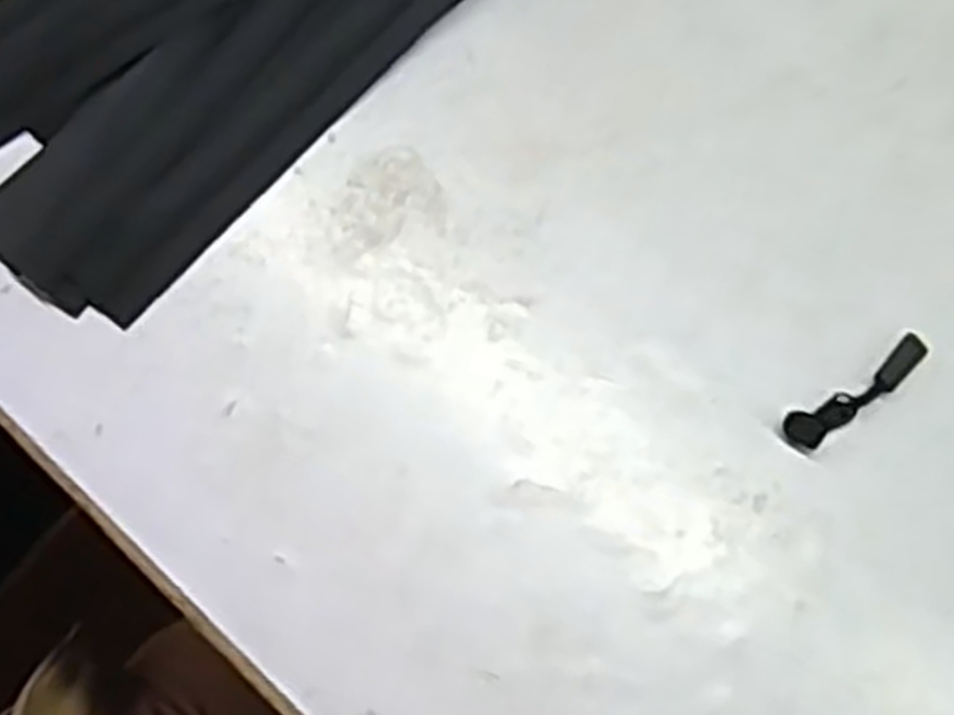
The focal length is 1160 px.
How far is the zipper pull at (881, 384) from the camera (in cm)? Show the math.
Edges: (786, 443), (922, 340)
Actual span ≈ 5.9 cm
Span in the image = sqrt((922 - 786)^2 + (443 - 340)^2) = 171 px
Distance = focal length * actual span / span in the image = 1160 * 5.9 / 171 = 40.0 cm
